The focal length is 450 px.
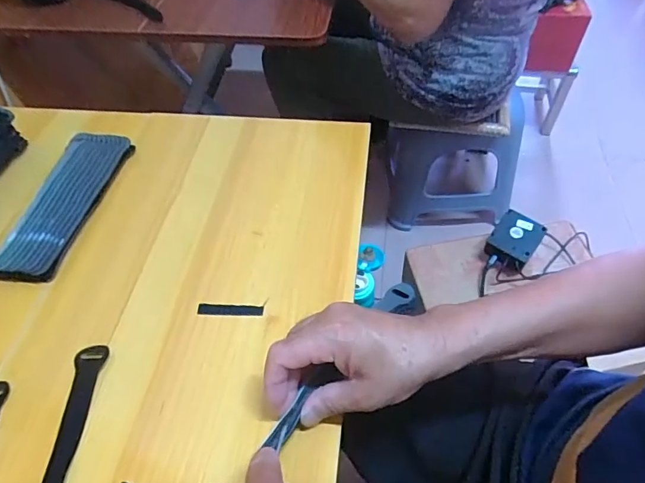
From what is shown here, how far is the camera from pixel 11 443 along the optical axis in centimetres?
36.9

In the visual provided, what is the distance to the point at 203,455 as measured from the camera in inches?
13.93

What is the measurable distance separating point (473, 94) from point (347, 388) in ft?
1.94

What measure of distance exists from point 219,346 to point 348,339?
143mm

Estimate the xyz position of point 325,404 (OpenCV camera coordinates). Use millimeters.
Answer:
(3, 122, 340)

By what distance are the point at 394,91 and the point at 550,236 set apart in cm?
37.2

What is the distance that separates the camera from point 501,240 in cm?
71.4

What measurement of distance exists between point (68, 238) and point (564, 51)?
3.739ft

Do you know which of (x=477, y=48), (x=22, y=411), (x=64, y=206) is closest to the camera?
(x=22, y=411)

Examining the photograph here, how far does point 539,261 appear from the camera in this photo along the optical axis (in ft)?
2.45

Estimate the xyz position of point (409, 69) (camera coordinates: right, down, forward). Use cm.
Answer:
(14.5, -28.6, 73.8)

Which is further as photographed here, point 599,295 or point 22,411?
point 22,411

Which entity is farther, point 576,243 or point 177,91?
point 177,91

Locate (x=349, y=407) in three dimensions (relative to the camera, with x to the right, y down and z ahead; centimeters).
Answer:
(2.0, 12.3, 33.4)

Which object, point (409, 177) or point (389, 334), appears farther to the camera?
point (409, 177)

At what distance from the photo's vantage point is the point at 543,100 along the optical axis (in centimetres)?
134.0

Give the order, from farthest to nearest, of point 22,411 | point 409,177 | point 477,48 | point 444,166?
point 444,166 → point 409,177 → point 477,48 → point 22,411

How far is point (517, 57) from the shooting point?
0.72m

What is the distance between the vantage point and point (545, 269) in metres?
0.74

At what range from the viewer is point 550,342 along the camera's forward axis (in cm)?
34.0

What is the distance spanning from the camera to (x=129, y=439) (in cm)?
36.4

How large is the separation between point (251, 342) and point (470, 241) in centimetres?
50.2

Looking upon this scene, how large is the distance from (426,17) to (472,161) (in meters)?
0.67
